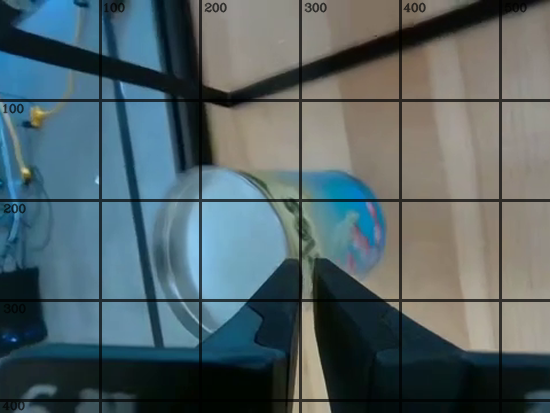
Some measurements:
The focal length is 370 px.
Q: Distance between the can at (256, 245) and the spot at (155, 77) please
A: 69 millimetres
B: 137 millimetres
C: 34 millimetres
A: B
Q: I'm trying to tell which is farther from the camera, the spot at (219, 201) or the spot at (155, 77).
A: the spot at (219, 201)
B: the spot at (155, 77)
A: B
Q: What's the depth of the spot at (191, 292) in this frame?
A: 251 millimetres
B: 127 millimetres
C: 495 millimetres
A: B
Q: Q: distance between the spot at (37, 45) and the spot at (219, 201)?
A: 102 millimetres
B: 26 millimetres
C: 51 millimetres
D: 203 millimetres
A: A
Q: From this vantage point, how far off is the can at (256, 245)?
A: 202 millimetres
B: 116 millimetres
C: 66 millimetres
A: B
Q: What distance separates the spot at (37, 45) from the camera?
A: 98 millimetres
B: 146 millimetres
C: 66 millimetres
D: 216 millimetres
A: B
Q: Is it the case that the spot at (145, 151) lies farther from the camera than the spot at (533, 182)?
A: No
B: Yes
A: B
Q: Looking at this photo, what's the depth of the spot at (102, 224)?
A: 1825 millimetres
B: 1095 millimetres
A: A
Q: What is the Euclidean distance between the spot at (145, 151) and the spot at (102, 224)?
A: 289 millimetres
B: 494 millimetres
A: B
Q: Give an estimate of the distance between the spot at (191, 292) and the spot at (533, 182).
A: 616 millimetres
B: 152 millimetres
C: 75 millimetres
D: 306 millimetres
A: B
